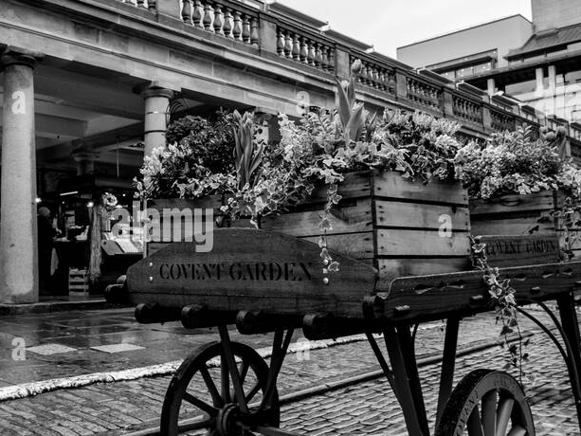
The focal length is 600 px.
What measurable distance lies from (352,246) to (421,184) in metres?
0.41

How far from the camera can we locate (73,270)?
14197 millimetres

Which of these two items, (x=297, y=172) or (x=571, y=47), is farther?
(x=571, y=47)

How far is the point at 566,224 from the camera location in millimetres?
3496

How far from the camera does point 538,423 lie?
4.75 m

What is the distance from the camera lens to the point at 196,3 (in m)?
14.4

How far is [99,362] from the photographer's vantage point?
19.8 feet

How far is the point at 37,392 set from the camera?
4.62m

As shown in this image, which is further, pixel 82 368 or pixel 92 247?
pixel 92 247

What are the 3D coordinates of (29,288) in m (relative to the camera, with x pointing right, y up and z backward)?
(-4.80, -1.29, -10.26)

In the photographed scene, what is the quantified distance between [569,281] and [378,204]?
1467 mm

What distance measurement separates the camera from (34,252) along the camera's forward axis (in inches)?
412

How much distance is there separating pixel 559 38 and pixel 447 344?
68807 mm

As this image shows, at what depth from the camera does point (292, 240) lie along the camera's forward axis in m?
2.20

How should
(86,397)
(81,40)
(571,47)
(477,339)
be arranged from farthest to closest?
(571,47) > (81,40) > (477,339) > (86,397)

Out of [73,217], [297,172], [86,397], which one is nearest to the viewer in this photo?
[297,172]

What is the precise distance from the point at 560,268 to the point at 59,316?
901cm

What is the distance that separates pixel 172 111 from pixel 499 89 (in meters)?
56.7

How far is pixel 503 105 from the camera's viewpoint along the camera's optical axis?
32.0 metres

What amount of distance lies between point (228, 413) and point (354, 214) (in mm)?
1178

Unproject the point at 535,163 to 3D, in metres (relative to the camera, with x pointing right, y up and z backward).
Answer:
(1.18, 0.25, -3.38)

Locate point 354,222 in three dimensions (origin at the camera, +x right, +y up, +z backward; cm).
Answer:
(21, -2, -226)

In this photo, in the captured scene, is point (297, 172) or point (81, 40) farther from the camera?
point (81, 40)
